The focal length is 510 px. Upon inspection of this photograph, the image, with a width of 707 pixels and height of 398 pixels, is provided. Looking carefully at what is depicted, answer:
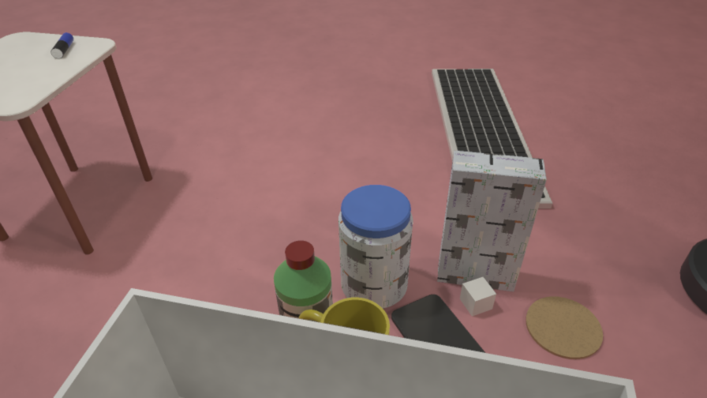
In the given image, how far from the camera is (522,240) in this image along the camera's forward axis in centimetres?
59.0

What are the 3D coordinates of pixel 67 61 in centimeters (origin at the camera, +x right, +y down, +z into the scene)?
(-36.0, -17.3, 64.8)

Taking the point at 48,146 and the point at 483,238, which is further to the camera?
the point at 48,146

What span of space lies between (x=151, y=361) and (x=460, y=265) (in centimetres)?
36.2

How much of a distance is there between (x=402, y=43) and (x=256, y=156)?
1.764 feet

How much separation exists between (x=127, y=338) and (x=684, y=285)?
639 mm

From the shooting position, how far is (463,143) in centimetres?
87.0

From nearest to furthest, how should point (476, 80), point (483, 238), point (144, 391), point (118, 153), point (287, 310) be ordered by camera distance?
point (144, 391), point (287, 310), point (483, 238), point (118, 153), point (476, 80)

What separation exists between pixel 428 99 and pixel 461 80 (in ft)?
0.277

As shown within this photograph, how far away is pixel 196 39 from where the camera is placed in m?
1.252

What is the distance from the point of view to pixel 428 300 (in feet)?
2.062

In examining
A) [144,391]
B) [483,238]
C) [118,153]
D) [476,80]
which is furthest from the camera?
[476,80]

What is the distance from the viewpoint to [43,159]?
1.979ft

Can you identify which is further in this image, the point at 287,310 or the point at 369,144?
the point at 369,144

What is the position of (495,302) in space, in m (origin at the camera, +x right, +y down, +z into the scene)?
(0.176, 0.128, 0.635)

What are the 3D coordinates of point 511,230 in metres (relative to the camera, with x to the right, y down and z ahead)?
(0.179, 0.035, 0.583)

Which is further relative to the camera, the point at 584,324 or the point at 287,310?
the point at 584,324

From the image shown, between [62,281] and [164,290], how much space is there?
13.9 centimetres

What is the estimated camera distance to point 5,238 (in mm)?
728

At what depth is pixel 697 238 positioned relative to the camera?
2.346 ft

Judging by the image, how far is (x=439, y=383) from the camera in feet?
1.367

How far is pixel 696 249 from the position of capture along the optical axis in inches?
25.63

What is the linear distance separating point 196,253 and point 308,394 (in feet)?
1.002
